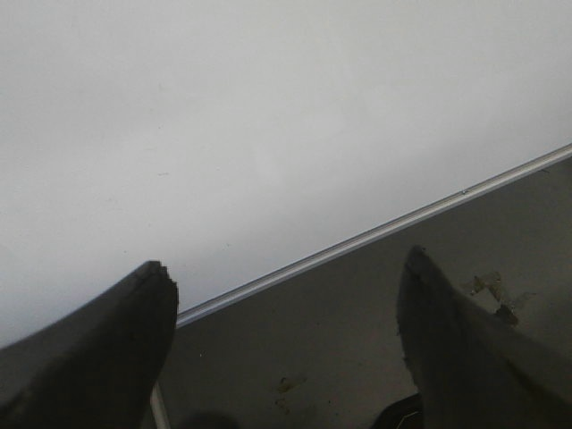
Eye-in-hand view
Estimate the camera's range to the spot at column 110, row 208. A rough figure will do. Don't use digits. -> Thirty-five centimetres
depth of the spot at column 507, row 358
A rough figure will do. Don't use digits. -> Seven centimetres
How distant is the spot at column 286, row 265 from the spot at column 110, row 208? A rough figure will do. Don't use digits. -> Eighteen centimetres
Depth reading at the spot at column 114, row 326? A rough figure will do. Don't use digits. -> Eight centimetres
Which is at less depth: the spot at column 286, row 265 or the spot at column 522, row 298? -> The spot at column 286, row 265
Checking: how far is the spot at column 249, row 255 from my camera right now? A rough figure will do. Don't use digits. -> Forty-two centimetres
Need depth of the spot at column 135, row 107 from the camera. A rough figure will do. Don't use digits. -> Thirty-one centimetres
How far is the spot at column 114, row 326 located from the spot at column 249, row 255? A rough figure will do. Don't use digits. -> Thirty-four centimetres
